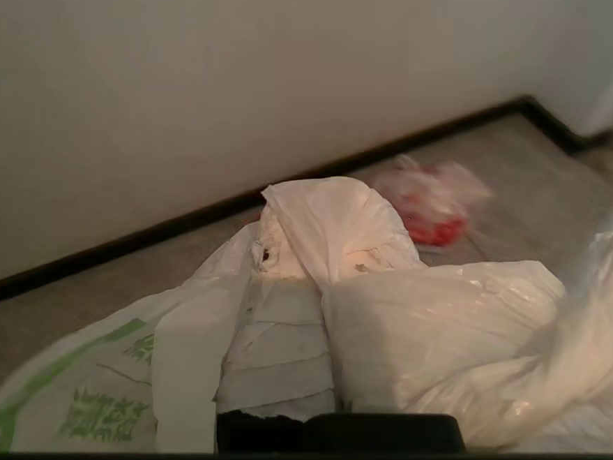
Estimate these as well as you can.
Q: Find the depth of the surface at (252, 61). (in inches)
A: Roughly 27.2 in.
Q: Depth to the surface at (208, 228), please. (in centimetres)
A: 90.7 cm from the camera.
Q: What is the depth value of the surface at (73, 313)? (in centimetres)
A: Maybe 78.1 cm.
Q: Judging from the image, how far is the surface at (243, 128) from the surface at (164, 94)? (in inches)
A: About 6.5 in.
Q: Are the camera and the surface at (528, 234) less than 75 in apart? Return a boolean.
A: True
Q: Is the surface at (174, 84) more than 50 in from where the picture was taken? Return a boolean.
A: False
